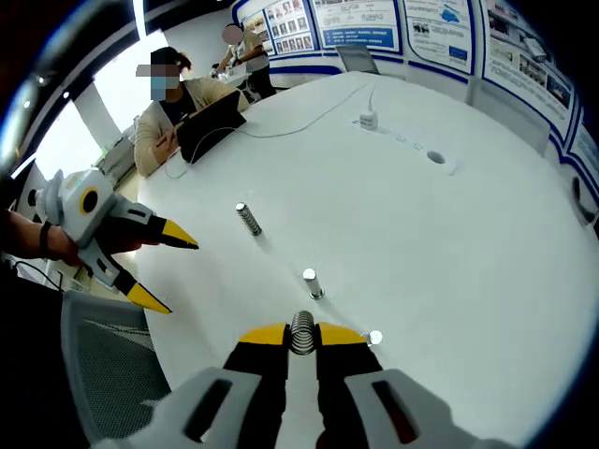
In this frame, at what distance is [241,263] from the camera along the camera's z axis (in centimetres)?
25.6

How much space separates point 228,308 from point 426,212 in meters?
0.30

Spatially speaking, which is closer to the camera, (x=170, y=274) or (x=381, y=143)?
(x=170, y=274)

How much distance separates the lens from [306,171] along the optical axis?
336 millimetres

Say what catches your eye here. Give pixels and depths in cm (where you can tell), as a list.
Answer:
- laptop (210, 128): 46.6 cm
- small spring (299, 329)

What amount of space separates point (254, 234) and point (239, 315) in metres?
0.12

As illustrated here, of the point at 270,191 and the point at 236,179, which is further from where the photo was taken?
the point at 236,179

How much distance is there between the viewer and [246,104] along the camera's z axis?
63.2 cm

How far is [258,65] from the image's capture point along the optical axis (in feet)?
5.24

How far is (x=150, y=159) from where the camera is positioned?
1.630 ft

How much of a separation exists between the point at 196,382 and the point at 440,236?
0.28m

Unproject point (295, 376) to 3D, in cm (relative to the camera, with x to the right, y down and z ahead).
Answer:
(-0.8, 15.1, 16.4)

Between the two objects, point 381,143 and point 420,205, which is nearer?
point 420,205

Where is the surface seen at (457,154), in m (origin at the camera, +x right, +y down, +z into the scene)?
(0.328, -0.163, 0.301)

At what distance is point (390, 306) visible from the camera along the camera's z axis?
18.8cm

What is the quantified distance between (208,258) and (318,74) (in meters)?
3.00

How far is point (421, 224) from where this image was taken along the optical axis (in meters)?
0.23

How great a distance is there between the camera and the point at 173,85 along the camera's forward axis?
1.689 feet
